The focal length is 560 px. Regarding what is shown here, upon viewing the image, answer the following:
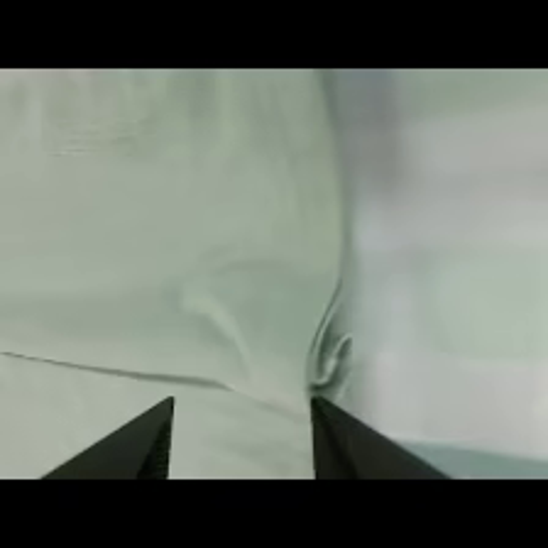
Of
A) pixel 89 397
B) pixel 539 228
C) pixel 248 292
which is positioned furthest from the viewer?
pixel 89 397

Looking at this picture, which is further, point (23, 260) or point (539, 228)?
point (23, 260)

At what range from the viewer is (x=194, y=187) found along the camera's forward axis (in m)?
0.237

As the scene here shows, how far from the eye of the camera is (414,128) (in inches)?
7.16

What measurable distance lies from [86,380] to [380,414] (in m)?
0.182

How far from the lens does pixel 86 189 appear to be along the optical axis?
27.0 centimetres

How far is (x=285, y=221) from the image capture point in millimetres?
222

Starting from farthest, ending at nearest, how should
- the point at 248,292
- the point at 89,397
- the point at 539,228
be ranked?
1. the point at 89,397
2. the point at 248,292
3. the point at 539,228

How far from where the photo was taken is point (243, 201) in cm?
22.8

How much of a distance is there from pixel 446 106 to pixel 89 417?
275 mm

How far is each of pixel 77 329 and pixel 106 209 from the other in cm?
8.6

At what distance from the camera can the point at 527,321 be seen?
191 mm

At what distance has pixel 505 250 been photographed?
184mm

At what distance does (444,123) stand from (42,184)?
0.195 m

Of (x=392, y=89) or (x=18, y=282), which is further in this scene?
(x=18, y=282)

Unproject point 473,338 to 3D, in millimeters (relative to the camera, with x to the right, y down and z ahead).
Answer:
(85, 12, 202)

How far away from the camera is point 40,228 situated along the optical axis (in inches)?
11.81

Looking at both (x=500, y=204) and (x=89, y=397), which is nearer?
(x=500, y=204)

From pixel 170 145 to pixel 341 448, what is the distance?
0.143 meters

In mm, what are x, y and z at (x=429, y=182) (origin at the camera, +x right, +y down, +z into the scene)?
(63, -40, 185)

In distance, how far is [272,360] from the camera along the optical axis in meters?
0.257

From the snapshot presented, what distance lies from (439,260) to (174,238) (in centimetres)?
11.6

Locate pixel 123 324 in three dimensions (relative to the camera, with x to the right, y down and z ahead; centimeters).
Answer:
(-6.1, 1.1, 29.9)
